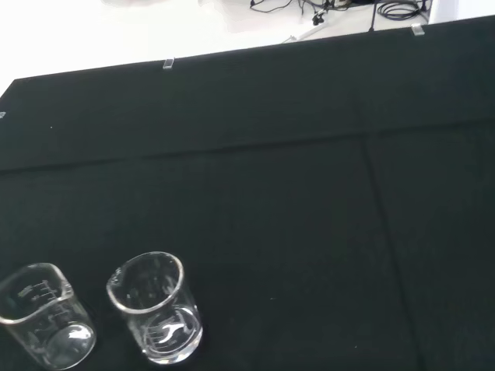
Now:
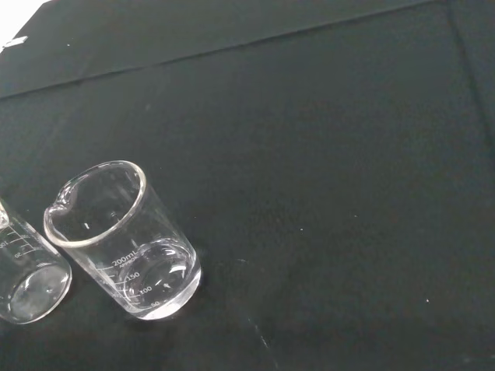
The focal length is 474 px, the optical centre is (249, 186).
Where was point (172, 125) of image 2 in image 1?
[161, 212]
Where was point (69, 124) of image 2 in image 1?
[67, 204]
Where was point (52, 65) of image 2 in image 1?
[38, 146]
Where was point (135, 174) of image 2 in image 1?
[171, 263]
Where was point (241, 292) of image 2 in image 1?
[232, 344]
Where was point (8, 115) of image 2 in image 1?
[3, 189]
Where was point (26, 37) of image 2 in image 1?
[4, 113]
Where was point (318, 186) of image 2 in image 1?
[279, 268]
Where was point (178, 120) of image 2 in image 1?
[165, 208]
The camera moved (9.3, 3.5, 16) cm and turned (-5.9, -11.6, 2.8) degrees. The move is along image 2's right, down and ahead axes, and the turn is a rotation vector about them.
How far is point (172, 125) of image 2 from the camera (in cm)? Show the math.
Match in image 1: (161, 212)
Lens distortion: small
With the camera's turn undone = (161, 212) rotated by (5.9, 11.6, -2.8) degrees = (258, 165)
Parallax in x = 258 − 172 = 86 px
Pixels from centre = 258 − 249 = 9 px
Depth = (focal length × move right − pixels from centre × move ahead) ÷ parallax = (474 × 9.3 − 9 × 16) ÷ 86 = (4408.2 − 144) ÷ 86 = 4264.2 ÷ 86 = 49.6 cm
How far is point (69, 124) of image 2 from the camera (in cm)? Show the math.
Match in image 1: (67, 204)
Lens distortion: small
With the camera's turn undone = (67, 204) rotated by (5.9, 11.6, -2.8) degrees = (170, 161)
Parallax in x = 170 − 69 = 101 px
Pixels from centre = 170 − 249 = -79 px
Depth = (focal length × move right − pixels from centre × move ahead) ÷ parallax = (474 × 9.3 − (-79) × 16) ÷ 101 = (4408.2 − (-1264)) ÷ 101 = 5672.2 ÷ 101 = 56.2 cm
